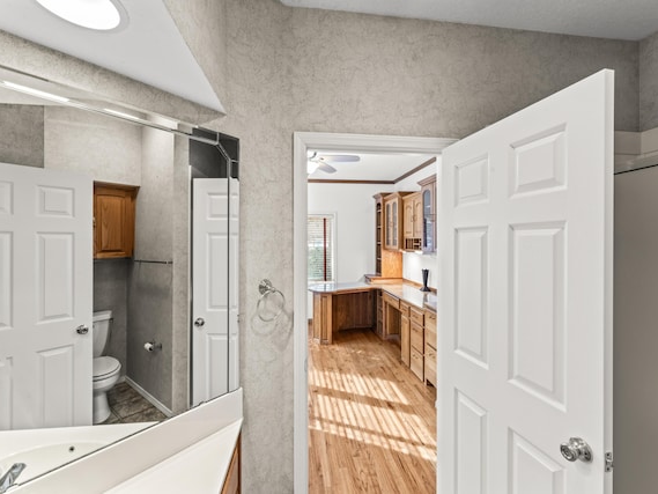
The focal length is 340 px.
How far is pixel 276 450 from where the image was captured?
5.27 feet

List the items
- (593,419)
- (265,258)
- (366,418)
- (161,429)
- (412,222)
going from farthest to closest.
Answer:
(412,222) → (366,418) → (265,258) → (161,429) → (593,419)

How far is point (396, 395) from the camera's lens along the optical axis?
3.35 m

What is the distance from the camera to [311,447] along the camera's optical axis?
8.07 ft

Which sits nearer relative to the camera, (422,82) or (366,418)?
(422,82)

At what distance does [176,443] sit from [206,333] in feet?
1.29

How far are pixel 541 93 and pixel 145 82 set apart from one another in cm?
183

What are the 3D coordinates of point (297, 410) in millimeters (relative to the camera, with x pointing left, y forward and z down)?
(148, 1607, 770)

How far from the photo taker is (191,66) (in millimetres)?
1088

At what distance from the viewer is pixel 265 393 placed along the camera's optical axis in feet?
5.21

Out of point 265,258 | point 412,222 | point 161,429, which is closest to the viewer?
point 161,429

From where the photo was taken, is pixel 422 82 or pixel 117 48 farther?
pixel 422 82

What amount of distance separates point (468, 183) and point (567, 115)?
19.9 inches

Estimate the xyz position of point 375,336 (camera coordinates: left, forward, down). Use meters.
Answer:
(-0.74, 5.49, 1.44)

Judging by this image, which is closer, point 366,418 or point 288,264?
point 288,264

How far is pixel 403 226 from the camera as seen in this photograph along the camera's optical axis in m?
5.13

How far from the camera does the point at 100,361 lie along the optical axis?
3.32ft

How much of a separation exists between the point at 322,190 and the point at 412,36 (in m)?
4.71

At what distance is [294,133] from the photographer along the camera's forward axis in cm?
160

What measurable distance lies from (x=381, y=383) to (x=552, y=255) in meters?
2.93

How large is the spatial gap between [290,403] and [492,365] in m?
0.91

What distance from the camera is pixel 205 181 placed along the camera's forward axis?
1.35 m

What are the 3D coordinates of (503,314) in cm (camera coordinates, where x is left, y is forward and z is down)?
(-66, 130, 26)
